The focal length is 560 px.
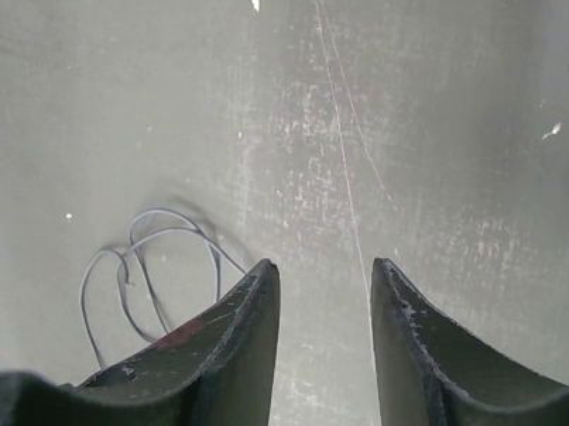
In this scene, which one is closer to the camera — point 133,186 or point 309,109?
point 309,109

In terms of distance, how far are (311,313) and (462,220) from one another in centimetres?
8.1

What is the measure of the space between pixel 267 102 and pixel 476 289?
105 mm

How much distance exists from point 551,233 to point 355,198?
0.070 meters

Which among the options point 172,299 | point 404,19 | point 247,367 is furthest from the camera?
point 172,299

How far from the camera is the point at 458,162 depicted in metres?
0.182

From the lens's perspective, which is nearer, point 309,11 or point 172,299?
point 309,11

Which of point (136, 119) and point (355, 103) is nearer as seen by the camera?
point (355, 103)

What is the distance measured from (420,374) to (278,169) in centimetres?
15.3

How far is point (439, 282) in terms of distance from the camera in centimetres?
20.1

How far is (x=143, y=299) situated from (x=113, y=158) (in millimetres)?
74

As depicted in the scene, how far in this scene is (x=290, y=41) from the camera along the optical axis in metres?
0.200

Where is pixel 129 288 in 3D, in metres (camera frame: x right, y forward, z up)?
(-0.079, 0.294, -0.039)

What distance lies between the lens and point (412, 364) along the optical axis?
79mm

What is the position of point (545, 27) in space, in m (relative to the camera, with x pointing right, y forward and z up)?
(0.077, 0.155, 0.055)

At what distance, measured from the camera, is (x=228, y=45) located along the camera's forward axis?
21.5 centimetres

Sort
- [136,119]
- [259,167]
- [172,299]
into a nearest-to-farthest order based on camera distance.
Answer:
[259,167]
[136,119]
[172,299]

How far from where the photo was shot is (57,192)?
0.298m

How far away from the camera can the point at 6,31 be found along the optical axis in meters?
0.277

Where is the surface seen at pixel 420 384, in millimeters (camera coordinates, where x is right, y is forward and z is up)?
(18, 71, -22)

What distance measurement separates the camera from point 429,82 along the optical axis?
17.8 cm

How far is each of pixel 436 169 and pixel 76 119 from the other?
0.176 meters

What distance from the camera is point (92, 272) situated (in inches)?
12.04
